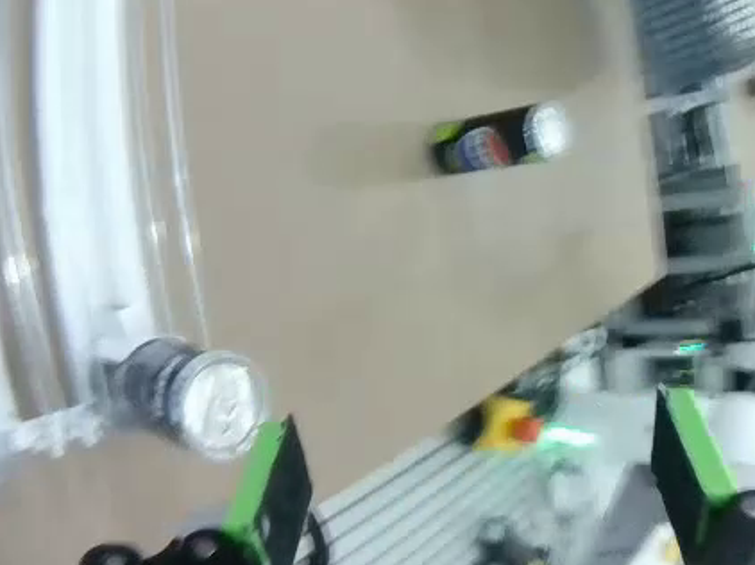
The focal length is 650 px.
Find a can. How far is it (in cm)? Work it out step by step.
Location: (525, 134)
Endpoints: (495, 114), (504, 167)
Span in the image = √((504 − 495)² + (167 − 114)²) = 54 px
Actual span ≈ 5.2 cm
Distance from the camera = focal length × actual span / span in the image = 650 × 5.2 / 54 = 62.6 cm
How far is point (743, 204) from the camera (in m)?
2.64
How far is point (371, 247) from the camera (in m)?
0.60
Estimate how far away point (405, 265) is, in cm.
63.6
